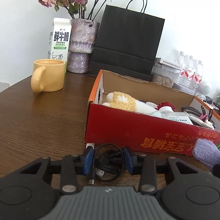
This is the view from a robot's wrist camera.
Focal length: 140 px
- Camera distance of the red cardboard box near (x=145, y=138), in cm? A rough figure will do. Say it as you would aloud.
- nineteen centimetres
- distance from camera to the yellow mug near (x=50, y=77), in cm? A rough figure will do. Say it as you would aloud.
- thirty-two centimetres
- What's the depth of the yellow-and-white plush near (x=122, y=102) in this frame, in cm? A rough figure will do. Say it as you would aloud.
- twenty-four centimetres
- Depth estimate for the surface at (x=52, y=89), please. Answer in cm. A rough figure will do. Say it as you would aloud.
- thirty-four centimetres
- how far apart the yellow-and-white plush near (x=122, y=102) and the surface at (x=152, y=59)
Answer in cm. A rough figure will do. Say it as you would aloud.
- thirty-seven centimetres
- From the camera's point of view, is the surface at (x=8, y=106) more than 20 centimetres away? (Y/N)
- Y
- What distance is there between the red cardboard box near (x=145, y=138) and the yellow mug near (x=50, y=77), in cm? A rough figure will do. Say it as you would aloud.
- twenty-eight centimetres
